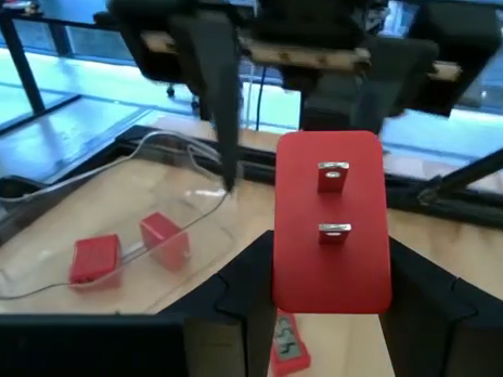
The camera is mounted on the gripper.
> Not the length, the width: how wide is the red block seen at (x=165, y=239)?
The width of the red block seen at (x=165, y=239) is 4.0 centimeters.
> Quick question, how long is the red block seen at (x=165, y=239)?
The overall length of the red block seen at (x=165, y=239) works out to 6.8 centimeters.
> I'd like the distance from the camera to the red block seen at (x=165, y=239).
The red block seen at (x=165, y=239) lies at roughly 38.1 centimeters from the camera.
